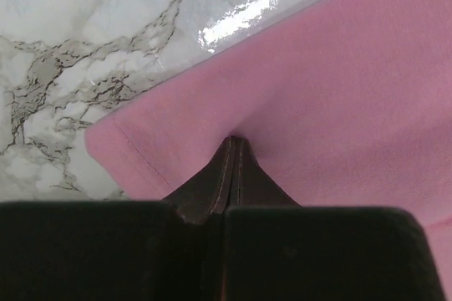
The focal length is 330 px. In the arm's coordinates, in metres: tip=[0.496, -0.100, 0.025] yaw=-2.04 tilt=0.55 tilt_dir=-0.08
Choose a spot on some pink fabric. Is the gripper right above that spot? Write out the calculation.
Pink fabric: pixel (376, 98)
Where the gripper would land: (238, 143)
Gap right in the image ≈ 0.057 m
Gap up in the image ≈ 0.028 m
Image right, in the arm's axes = (cos(yaw), sin(yaw)) = (cos(-2.04), sin(-2.04)) = (-0.452, -0.892)
Image up, in the arm's axes = (-sin(yaw), cos(yaw)) = (0.892, -0.452)
Move = gap right × image right + gap up × image up = 0.057 × (-0.452, -0.892) + 0.028 × (0.892, -0.452) = (-0.001, -0.064) m
Goal = tip + move = (0.496, -0.100) + (-0.001, -0.064) = (0.495, -0.164) m
Distance to move = √((-0.001)² + (-0.064)²) = 0.064 m
Lined up (within 0.02 m)? 0.064 ≥ 0.02, so no
